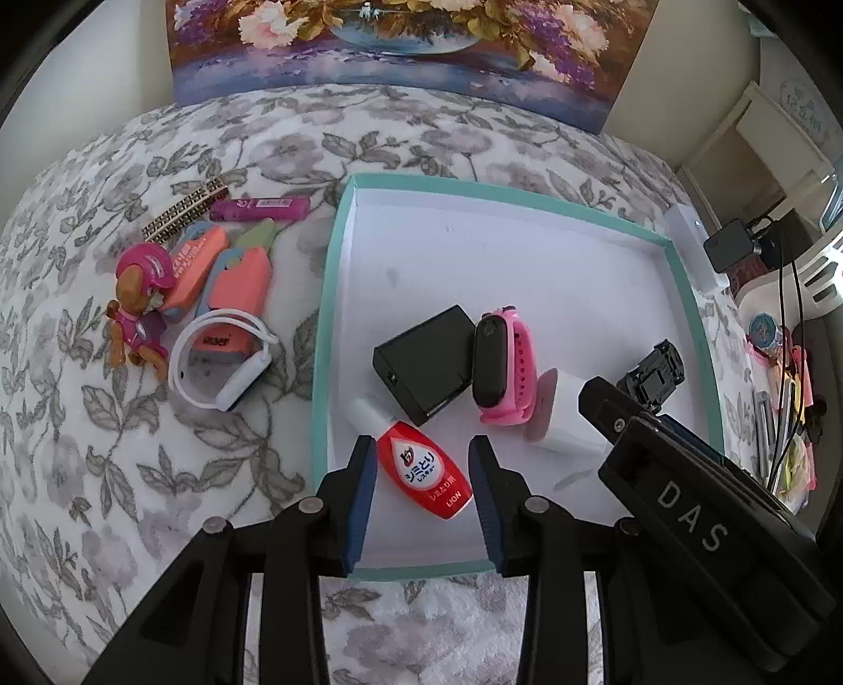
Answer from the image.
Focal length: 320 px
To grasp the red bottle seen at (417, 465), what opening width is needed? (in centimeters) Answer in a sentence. A gripper closing on the red bottle seen at (417, 465) needs an opening of about 2.7 centimetres.
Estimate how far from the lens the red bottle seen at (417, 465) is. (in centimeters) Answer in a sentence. The z-distance from the camera to the red bottle seen at (417, 465) is 14.8 centimetres.
